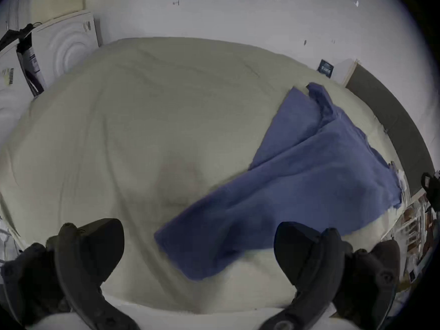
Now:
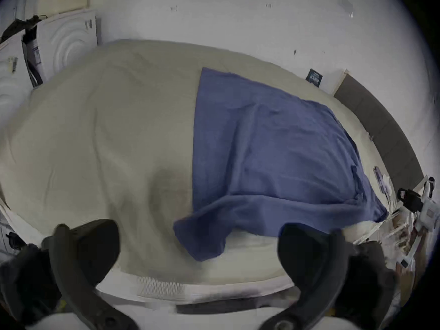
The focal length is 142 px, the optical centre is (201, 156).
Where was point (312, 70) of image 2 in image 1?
[323, 61]
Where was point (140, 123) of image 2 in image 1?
[157, 134]
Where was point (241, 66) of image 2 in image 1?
[255, 60]
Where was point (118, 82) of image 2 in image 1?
[125, 84]
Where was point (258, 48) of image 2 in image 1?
[267, 40]
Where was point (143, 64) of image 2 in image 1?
[151, 62]
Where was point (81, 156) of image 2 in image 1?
[90, 179]
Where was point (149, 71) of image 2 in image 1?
[158, 69]
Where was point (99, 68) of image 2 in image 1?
[102, 69]
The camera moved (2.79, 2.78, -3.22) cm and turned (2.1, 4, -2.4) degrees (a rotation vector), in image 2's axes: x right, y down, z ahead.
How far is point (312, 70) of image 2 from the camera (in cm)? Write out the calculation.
In image 1: (323, 61)
Lens distortion: too large to triangulate
Depth ≈ 85.0 cm
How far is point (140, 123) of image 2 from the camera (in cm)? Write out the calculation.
In image 1: (157, 134)
Lens distortion: too large to triangulate
Depth ≈ 22.0 cm
